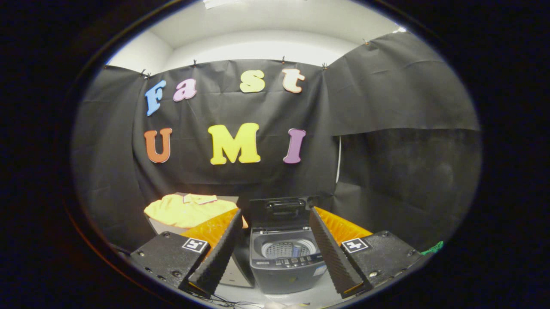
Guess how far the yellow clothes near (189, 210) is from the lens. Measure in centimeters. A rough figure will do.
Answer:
Approximately 39 cm.
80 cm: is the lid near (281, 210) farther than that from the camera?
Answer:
No.
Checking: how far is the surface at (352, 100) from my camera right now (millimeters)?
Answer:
Approximately 687 mm.
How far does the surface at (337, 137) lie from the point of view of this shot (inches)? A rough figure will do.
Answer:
Approximately 39 in.
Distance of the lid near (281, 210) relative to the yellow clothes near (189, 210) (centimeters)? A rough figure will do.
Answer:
Approximately 42 cm.
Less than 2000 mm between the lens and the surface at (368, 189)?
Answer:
Yes.
